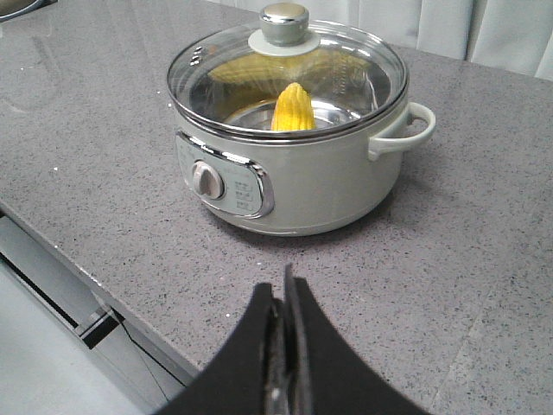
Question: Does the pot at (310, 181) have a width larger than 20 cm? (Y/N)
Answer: Y

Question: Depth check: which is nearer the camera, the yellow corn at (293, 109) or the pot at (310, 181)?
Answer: When the yellow corn at (293, 109) and the pot at (310, 181) are compared by distance to the camera, the closer is the pot.

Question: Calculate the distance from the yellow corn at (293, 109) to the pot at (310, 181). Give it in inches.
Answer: The pot at (310, 181) lies at a distance from the yellow corn at (293, 109) of about 5.0 in.

